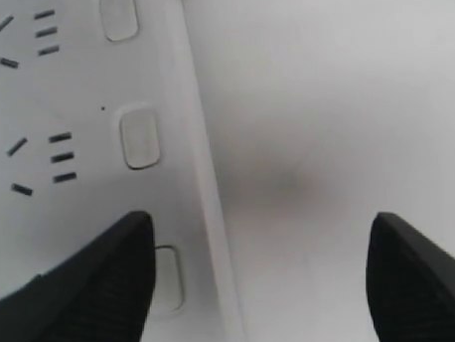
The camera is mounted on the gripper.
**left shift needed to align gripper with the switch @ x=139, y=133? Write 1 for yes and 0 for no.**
1

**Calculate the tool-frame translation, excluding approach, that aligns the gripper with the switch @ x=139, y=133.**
You'd move 3.7 cm to the left and 2.1 cm up.

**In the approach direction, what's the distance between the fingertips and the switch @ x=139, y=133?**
4.2 cm more.

